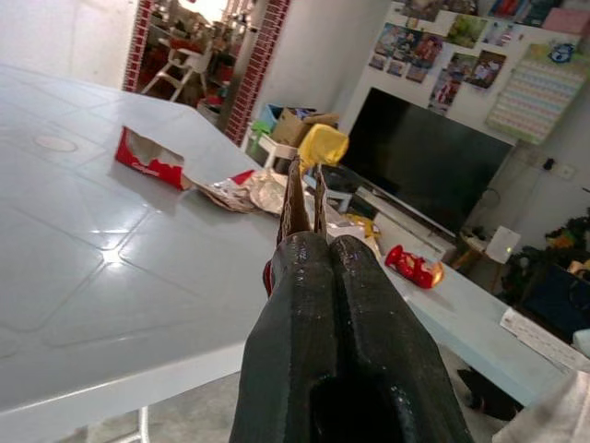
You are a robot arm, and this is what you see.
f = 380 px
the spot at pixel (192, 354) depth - 29.8 centimetres.
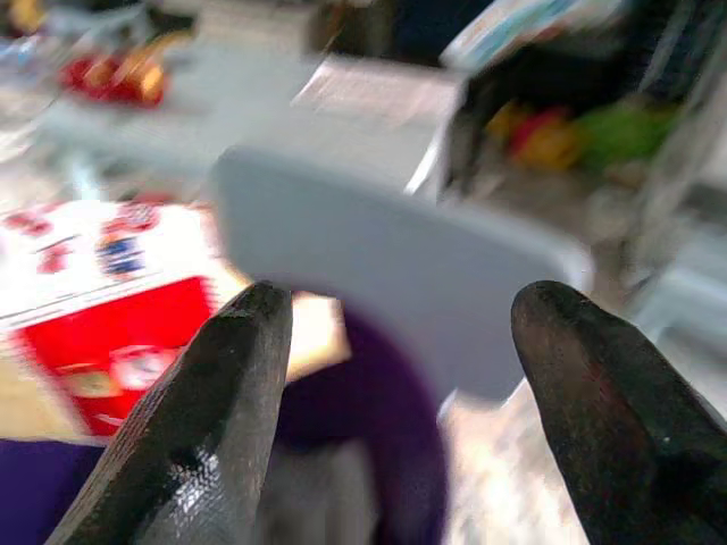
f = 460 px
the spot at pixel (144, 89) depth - 84.1 centimetres.
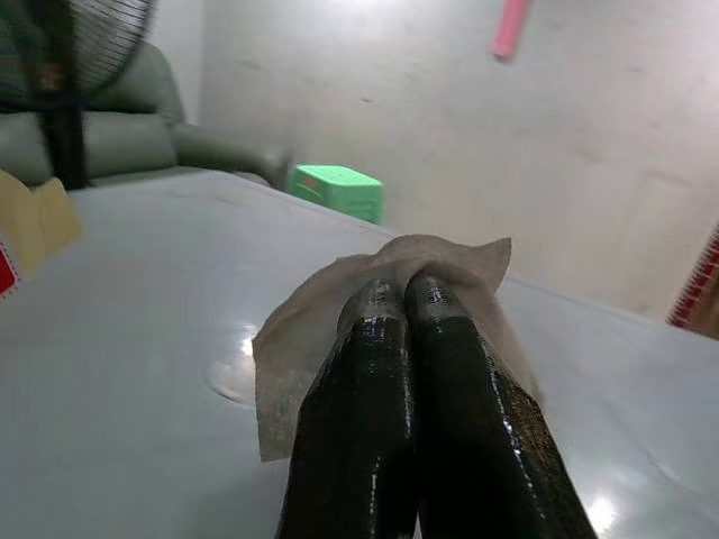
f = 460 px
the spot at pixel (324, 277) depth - 12.4 centimetres.
